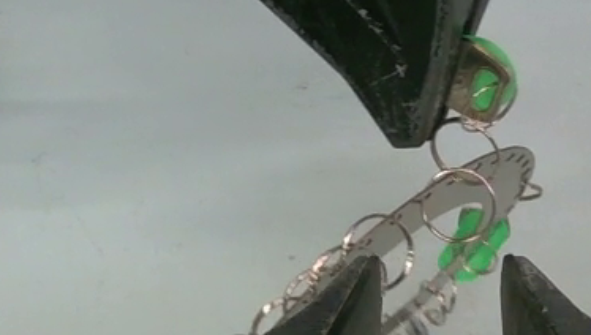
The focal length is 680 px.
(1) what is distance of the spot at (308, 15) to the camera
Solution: It's roughly 0.180 metres from the lens.
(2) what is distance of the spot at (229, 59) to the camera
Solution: It's roughly 0.585 metres from the lens.
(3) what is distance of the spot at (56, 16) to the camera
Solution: It's roughly 0.585 metres from the lens.
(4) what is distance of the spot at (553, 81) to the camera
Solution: It's roughly 0.649 metres from the lens.
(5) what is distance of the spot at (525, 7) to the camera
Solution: It's roughly 0.735 metres from the lens.
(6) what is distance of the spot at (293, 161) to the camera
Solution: It's roughly 0.519 metres from the lens.
